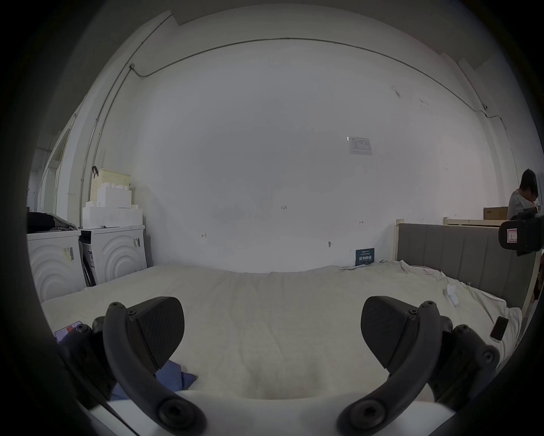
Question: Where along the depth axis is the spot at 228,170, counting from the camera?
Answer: 1.214 metres

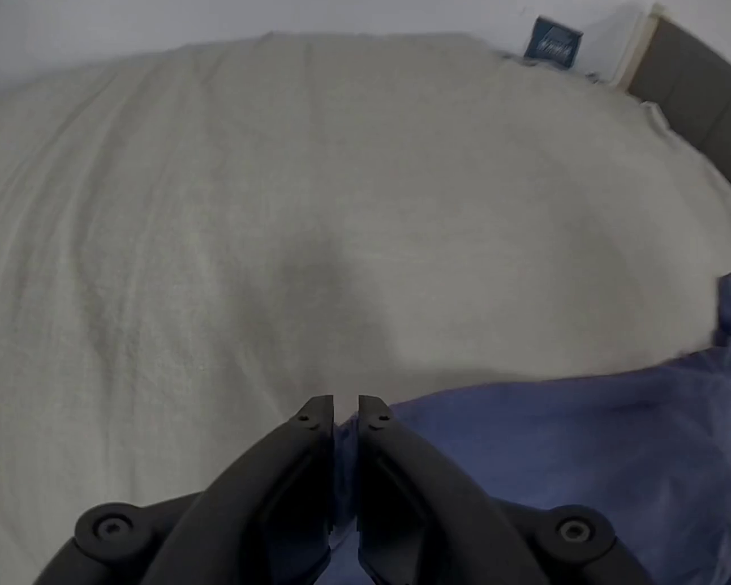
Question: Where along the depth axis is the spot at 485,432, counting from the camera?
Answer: 0.174 metres

